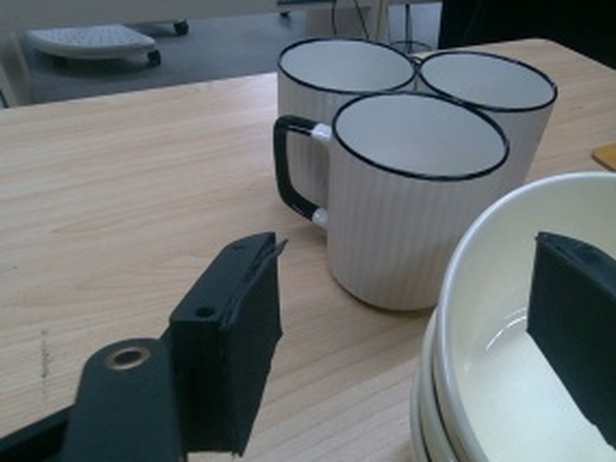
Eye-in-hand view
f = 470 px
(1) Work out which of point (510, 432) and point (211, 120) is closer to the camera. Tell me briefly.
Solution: Of point (211, 120) and point (510, 432), the one nearer the lens is point (510, 432).
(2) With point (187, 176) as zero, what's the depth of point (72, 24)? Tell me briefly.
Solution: Measured from the camera, point (72, 24) sits behind point (187, 176) by 38.5 in.
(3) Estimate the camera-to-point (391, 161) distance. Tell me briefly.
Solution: The estimated depth of point (391, 161) from the camera is 10.9 in.
